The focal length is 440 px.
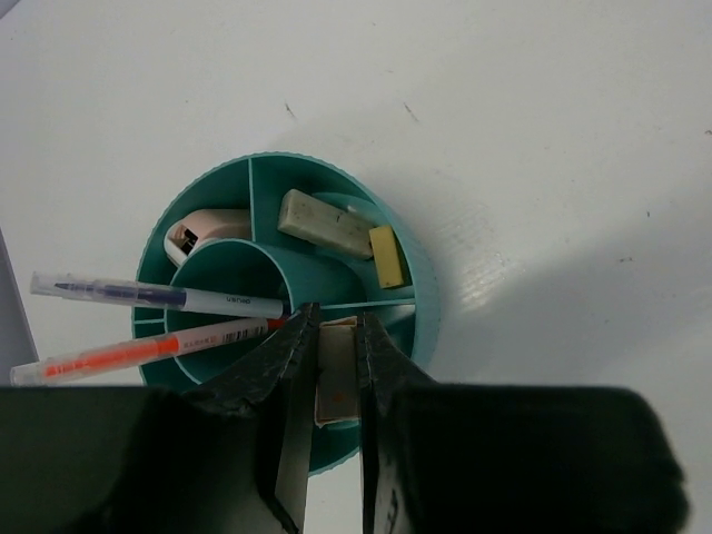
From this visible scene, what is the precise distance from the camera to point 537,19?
0.843 feet

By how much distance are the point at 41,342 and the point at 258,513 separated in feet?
1.306

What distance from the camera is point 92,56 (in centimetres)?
37.7

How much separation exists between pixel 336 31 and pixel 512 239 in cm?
18.7

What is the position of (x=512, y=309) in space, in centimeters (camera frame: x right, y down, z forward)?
(9.0, 2.2, 25.1)

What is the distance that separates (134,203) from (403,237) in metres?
0.263

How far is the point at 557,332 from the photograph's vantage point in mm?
242

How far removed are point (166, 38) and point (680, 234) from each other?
1.268ft

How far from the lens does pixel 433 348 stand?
0.832ft

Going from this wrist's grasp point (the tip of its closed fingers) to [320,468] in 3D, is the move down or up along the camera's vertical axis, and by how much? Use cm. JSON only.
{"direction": "down", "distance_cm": 6.7}

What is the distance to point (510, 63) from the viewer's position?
261mm

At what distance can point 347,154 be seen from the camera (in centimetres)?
29.1

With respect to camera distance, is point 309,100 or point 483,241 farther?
point 309,100

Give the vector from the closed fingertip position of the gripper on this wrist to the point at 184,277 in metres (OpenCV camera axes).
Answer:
(-0.067, -0.014, 0.037)

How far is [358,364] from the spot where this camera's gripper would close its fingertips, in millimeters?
53

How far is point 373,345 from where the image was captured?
108 millimetres

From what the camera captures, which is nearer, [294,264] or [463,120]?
[294,264]

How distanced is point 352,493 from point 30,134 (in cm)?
41.7

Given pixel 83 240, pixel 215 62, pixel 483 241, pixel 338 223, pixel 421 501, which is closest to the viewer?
pixel 421 501

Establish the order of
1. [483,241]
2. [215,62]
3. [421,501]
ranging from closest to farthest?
[421,501] < [483,241] < [215,62]

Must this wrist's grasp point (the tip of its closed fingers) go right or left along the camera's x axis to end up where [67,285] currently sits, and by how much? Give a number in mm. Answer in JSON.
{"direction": "left", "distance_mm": 96}

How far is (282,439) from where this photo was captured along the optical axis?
0.074 meters

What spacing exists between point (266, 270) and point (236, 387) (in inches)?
5.58

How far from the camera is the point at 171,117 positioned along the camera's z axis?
0.343m

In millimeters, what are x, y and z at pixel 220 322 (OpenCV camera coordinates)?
(-63, 24, 204)

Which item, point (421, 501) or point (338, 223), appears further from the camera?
point (338, 223)

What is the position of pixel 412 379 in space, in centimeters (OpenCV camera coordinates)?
(1.1, 2.2, 8.7)
